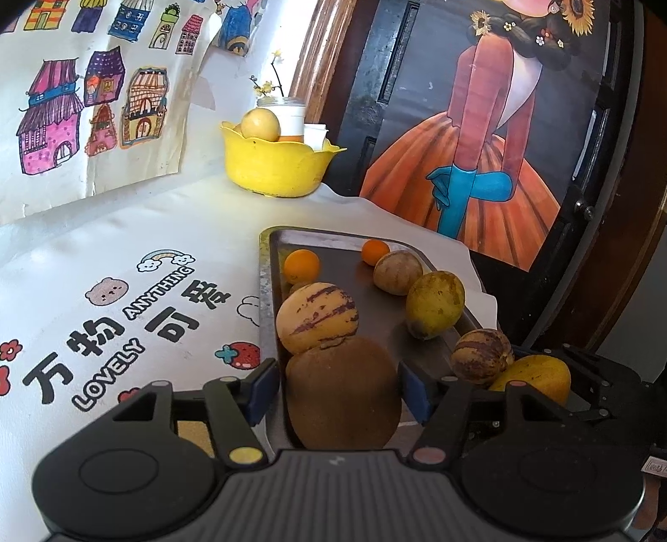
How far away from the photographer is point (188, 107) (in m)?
0.389

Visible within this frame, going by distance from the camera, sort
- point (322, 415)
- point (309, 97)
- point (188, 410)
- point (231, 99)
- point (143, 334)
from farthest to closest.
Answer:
point (309, 97)
point (231, 99)
point (143, 334)
point (322, 415)
point (188, 410)

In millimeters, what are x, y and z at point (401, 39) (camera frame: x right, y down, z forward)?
(176, -614, 642)

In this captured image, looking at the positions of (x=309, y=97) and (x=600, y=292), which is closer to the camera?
(x=309, y=97)

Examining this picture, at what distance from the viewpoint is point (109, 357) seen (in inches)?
6.06

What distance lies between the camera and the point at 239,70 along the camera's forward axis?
46.0 centimetres

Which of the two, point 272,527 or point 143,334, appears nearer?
point 272,527

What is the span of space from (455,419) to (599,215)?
106.0 cm

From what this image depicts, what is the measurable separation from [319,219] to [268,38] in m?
0.403

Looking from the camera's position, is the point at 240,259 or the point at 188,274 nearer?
the point at 188,274

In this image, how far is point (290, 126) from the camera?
45.1 cm

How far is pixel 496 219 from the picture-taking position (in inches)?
32.55

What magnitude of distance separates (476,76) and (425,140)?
0.247 metres

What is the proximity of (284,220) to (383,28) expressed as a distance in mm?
644

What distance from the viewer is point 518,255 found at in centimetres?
86.6

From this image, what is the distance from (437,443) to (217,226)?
13.88 inches

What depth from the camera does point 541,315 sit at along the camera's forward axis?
93.4 centimetres

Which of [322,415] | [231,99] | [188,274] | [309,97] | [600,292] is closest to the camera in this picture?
[322,415]

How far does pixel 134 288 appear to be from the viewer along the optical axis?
217 mm

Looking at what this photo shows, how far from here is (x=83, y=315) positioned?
17.2 centimetres

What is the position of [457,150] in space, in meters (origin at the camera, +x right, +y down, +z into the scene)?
(0.334, -0.331, 0.759)

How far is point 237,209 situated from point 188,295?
0.702ft

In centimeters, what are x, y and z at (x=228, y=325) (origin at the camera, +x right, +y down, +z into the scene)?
(-7.7, 3.9, 21.7)
